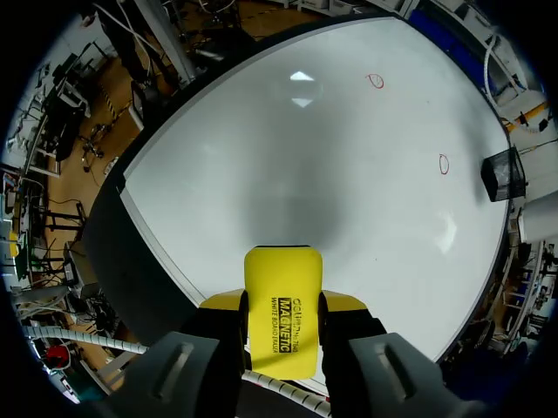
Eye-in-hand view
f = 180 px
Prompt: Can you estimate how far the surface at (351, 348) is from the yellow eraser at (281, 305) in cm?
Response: ~5.3 centimetres

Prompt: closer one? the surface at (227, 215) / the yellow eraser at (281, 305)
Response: the yellow eraser at (281, 305)

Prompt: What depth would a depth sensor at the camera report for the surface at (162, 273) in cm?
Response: ~17.5 centimetres

